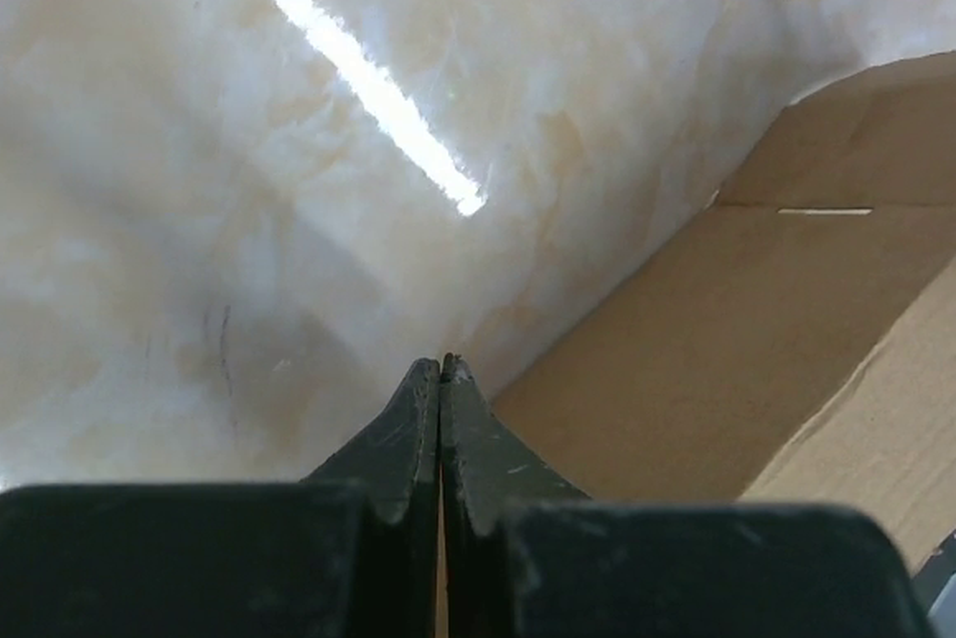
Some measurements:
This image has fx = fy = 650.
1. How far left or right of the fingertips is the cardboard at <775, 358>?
Right: 7.7 centimeters
